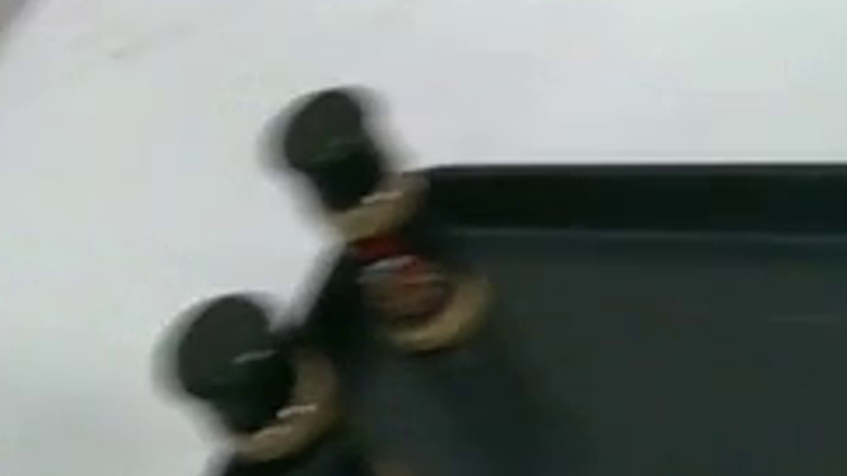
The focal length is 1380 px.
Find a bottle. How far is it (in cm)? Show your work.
Position in the image: (428, 295)
Endpoints: (305, 98), (457, 342)
Apparent span = √((457 - 305)² + (342 - 98)²) = 287 px
Physical span ≈ 11.1 cm
Depth = focal length × physical span / apparent span = 1380 × 11.1 / 287 = 53.4 cm
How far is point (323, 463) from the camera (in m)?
0.450
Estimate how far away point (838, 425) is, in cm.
44.8
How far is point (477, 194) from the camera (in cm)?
56.2
